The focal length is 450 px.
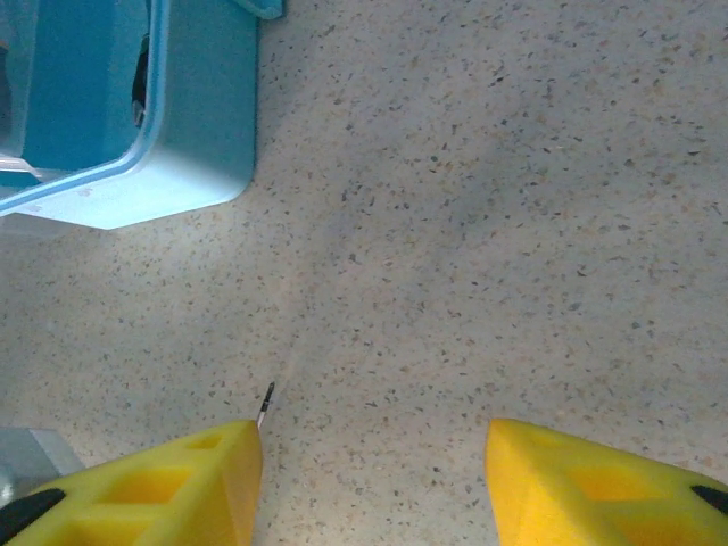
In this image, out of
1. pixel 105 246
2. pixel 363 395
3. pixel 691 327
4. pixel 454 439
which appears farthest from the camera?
pixel 105 246

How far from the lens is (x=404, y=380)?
0.633 feet

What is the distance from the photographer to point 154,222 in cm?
28.4

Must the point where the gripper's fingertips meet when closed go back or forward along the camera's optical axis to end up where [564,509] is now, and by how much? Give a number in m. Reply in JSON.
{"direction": "back", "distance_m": 0.035}

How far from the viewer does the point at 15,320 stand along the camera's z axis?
344 millimetres

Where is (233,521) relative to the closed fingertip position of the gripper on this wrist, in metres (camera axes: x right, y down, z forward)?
(-0.024, 0.008, -0.016)

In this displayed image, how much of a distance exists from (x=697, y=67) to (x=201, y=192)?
22.1 centimetres

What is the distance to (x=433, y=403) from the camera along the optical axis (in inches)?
7.32

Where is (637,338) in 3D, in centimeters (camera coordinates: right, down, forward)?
(9.6, 2.1, 15.6)

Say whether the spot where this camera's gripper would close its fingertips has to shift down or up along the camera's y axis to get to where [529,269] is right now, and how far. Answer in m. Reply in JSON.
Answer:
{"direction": "up", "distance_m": 0.038}

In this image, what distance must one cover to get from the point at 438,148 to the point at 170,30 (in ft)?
0.420

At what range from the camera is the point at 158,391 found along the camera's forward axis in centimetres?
26.1

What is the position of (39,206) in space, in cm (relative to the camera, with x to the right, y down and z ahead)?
(-17.5, -3.8, 23.6)

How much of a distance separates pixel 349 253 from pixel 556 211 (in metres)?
0.093

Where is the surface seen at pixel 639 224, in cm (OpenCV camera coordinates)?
(10.0, -1.9, 16.1)

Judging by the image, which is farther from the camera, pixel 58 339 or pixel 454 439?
pixel 58 339

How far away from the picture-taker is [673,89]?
16.2 cm

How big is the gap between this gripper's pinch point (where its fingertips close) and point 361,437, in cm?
11.2

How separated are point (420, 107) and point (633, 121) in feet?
0.291

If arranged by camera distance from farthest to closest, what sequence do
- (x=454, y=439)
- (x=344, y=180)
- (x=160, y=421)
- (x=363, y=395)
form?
(x=160, y=421) → (x=344, y=180) → (x=363, y=395) → (x=454, y=439)

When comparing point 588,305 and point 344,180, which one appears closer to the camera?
point 588,305

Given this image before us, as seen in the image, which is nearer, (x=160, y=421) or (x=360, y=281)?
(x=360, y=281)

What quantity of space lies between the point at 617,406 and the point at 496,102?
0.428 ft

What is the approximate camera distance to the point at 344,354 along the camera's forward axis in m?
0.208

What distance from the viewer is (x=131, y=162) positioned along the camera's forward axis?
0.188m

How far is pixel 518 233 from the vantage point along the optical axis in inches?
7.08
